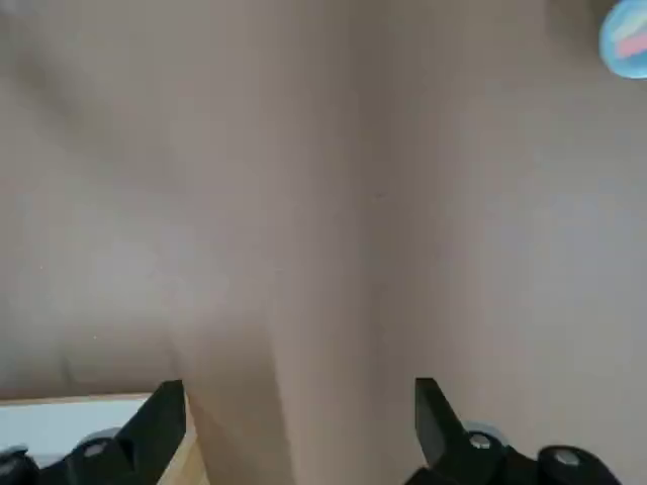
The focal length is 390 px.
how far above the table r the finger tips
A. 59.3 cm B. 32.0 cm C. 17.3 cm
B

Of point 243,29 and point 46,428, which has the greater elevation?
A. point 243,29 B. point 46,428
B

